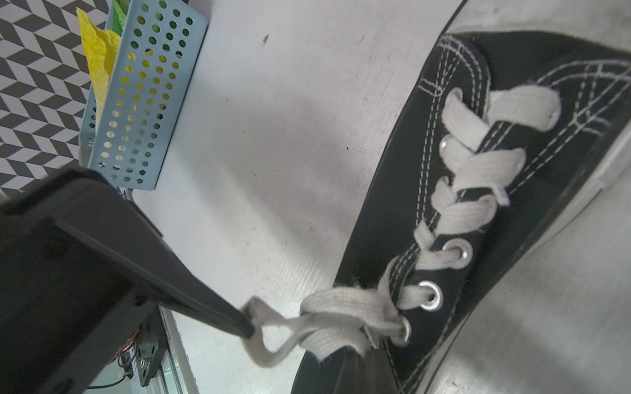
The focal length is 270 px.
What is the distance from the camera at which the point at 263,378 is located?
206mm

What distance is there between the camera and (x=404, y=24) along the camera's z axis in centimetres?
16.6

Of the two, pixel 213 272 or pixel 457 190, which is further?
pixel 213 272

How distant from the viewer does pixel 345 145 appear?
0.18 m

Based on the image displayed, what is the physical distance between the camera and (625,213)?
0.08m

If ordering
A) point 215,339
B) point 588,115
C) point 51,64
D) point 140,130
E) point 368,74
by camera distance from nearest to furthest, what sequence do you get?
point 588,115 < point 368,74 < point 215,339 < point 140,130 < point 51,64

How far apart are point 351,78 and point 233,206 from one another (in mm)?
160

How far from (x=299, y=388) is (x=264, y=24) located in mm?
307

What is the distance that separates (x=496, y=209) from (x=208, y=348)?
279 mm

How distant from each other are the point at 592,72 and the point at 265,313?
14.0 centimetres

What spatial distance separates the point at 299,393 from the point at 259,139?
0.639 feet

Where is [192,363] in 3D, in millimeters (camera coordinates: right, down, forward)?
(-124, 160, 283)

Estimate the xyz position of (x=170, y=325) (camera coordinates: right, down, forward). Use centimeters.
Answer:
(-16.6, 14.0, 32.5)

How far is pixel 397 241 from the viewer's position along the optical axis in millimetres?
117

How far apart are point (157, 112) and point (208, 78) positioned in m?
0.10

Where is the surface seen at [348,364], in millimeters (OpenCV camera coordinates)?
(10, 48, 80)

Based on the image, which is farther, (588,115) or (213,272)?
(213,272)

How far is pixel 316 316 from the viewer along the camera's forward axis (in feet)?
0.32

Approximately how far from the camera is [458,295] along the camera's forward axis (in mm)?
91

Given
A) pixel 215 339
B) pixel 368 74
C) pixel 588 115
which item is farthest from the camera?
pixel 215 339

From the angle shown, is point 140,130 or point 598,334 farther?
point 140,130

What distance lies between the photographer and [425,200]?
0.352ft

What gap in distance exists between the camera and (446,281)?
8.9cm
